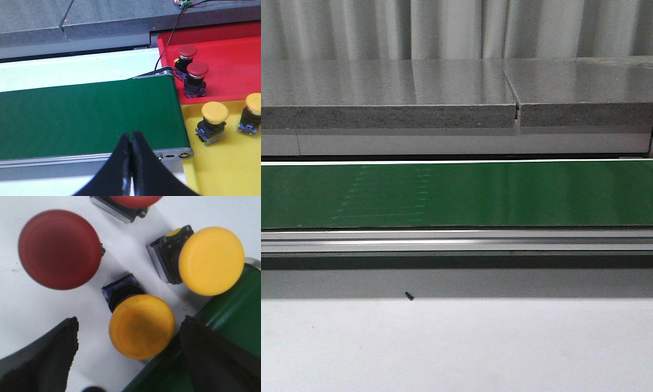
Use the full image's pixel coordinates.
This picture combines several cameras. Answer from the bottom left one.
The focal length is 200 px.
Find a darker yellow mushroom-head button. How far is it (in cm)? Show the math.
Position in the image: (141, 326)
Endpoints: (130, 358), (153, 295)
Size in pixels = √((153 − 130)² + (358 − 295)²) = 67 px
Actual size ≈ 3.8 cm
Depth = focal length × actual size / size in pixels = 200 × 3.8 / 67 = 11.3 cm
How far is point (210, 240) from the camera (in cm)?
11.0
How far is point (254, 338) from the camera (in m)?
0.134
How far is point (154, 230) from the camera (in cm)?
17.9
